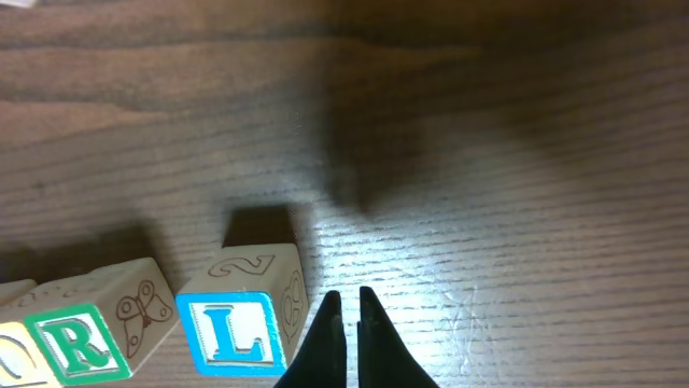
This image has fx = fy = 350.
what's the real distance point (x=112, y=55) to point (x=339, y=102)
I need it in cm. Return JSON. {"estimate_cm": 7.7}
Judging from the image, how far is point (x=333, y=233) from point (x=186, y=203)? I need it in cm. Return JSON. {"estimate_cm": 5.4}
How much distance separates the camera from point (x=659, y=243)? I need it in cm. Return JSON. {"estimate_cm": 10.7}
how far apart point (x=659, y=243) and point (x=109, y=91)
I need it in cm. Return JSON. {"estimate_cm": 18.5}
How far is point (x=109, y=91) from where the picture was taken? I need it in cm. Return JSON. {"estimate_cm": 11.8}
